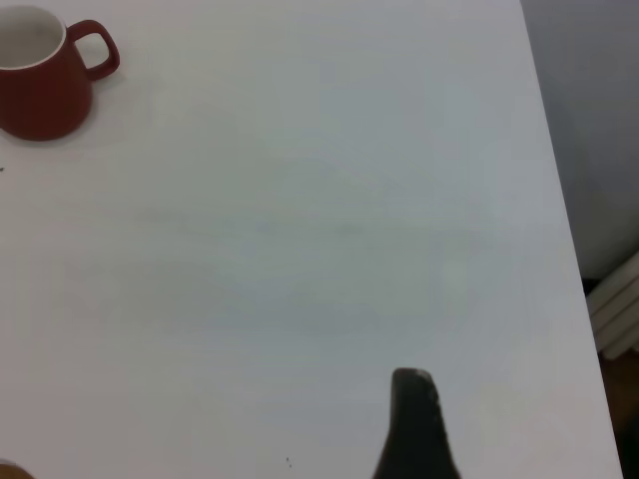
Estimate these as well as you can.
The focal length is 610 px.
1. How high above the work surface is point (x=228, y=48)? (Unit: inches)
0.0
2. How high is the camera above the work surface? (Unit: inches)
18.1
